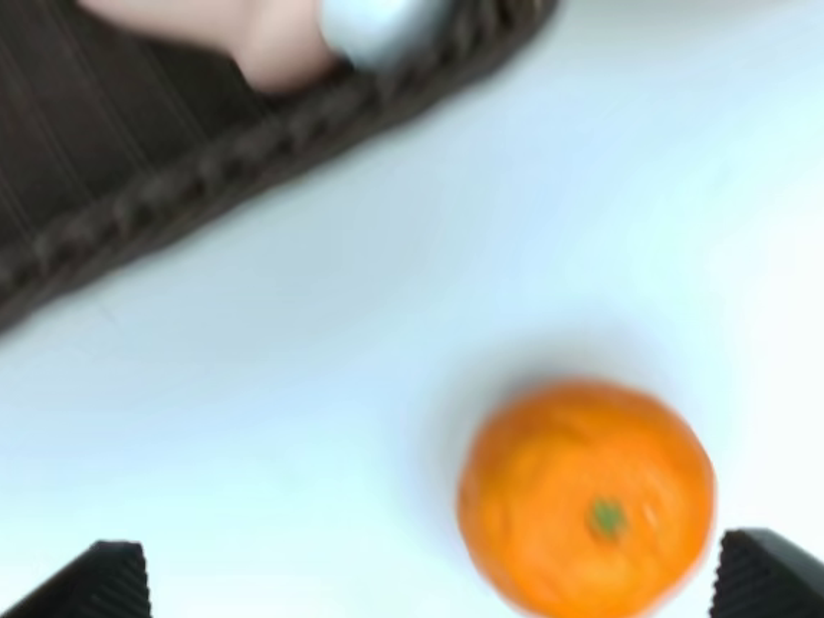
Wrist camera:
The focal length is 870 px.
What forward distance along the approach axis separates the fingertips from the dark brown basket at (94, 143)? -> 176mm
Compute the lateral displacement of the pink bottle at (286, 43) from the center of the fingertips. -> 31mm left
left or right to line up w/ the dark brown basket at (94, 143)? -> left
Point the gripper at the dark brown basket at (94, 143): going by the camera picture, up or down? -> up
fingertips to the pink bottle at (286, 43), forward component along the tool axis only? -> 114mm
